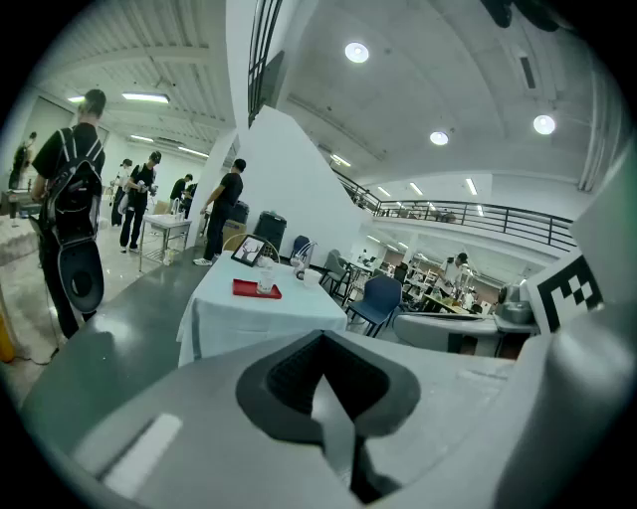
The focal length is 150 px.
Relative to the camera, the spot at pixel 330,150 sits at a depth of 5.03 m.
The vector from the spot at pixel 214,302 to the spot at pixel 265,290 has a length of 0.20 m.
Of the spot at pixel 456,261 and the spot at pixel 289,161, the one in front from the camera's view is the spot at pixel 456,261.
